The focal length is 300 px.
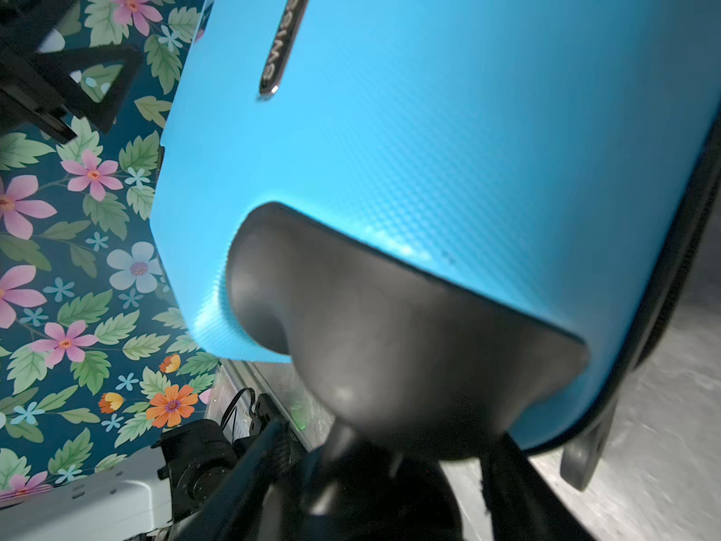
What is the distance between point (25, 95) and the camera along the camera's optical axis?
0.725 ft

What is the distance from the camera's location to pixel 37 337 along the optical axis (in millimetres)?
520

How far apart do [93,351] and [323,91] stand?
0.692 m

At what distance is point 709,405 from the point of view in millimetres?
157

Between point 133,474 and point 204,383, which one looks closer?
point 133,474

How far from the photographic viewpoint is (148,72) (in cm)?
50.7

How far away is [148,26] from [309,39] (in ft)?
1.964

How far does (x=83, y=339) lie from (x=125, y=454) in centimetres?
24.2

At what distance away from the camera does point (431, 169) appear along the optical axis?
54mm

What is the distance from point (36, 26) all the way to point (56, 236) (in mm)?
415

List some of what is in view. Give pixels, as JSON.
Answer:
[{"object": "corner housing", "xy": [397, 350]}]

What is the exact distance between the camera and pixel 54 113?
9.88 inches

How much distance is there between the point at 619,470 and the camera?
0.599 ft

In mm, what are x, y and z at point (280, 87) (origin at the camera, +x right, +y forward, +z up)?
(-23, 91, 51)

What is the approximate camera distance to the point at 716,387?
155 mm

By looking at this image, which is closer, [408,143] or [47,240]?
[408,143]

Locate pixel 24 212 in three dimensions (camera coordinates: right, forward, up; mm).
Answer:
(-482, 473, 80)

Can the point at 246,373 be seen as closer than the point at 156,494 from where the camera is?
No
